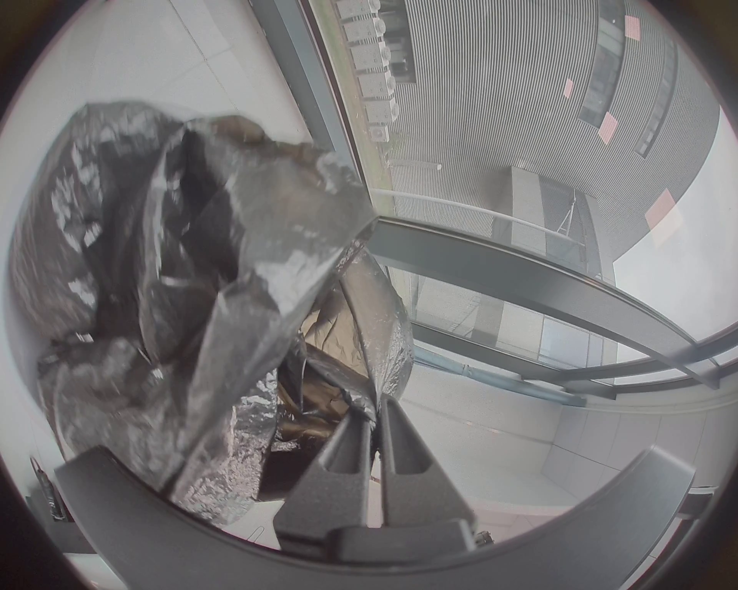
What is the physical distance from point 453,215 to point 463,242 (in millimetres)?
97

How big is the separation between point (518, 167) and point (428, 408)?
284.4cm

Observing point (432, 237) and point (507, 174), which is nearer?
point (507, 174)

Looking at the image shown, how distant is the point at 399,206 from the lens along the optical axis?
70.6 centimetres

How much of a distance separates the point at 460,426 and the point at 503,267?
8.753 feet

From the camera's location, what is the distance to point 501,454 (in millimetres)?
1904

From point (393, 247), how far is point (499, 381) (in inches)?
101.35

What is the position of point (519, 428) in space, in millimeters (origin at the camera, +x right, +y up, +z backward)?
(2086, -1848, -2042)

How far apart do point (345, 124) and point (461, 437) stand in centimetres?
324.7

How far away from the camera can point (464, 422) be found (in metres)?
2.302

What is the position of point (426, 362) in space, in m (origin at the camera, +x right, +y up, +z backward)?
(0.788, -0.899, -2.592)

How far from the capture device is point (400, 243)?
2.262ft

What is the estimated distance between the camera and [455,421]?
7.657ft

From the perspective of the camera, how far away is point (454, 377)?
2.556 m

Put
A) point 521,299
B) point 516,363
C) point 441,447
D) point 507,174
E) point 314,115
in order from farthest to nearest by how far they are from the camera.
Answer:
point 441,447 > point 516,363 > point 521,299 > point 507,174 > point 314,115

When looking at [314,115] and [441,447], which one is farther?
[441,447]

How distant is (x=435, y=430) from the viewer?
2.331 metres

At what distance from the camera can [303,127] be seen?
1.198ft

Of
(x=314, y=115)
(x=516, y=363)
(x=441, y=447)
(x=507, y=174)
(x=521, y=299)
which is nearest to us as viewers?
(x=314, y=115)

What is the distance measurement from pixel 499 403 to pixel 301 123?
3.308 metres

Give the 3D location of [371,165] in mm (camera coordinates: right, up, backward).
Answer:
(8, 418, -571)

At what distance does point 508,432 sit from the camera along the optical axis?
2.077 m

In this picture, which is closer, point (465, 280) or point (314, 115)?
point (314, 115)
